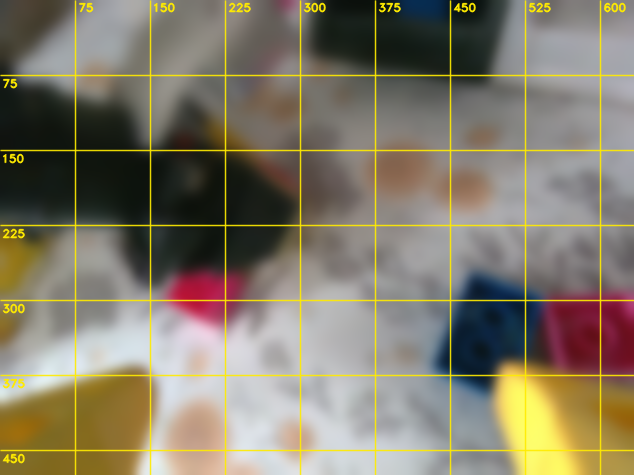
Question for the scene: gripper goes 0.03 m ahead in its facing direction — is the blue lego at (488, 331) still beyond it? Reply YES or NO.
YES
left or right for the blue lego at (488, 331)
right
